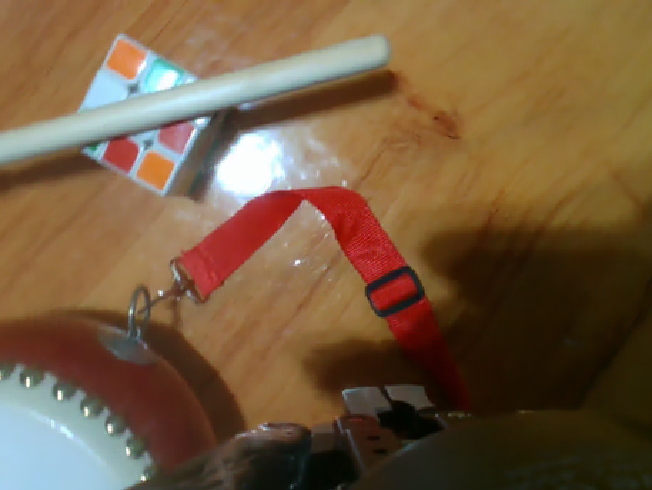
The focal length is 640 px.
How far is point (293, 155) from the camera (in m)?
0.35
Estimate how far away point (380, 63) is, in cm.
28.0
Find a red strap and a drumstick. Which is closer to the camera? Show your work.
Red strap: pixel (228, 245), depth ~ 35.5 cm
Drumstick: pixel (150, 112), depth ~ 28.8 cm
Compare the depths: 28.8 < 35.5
Closer to the camera: drumstick
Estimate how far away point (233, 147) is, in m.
0.35
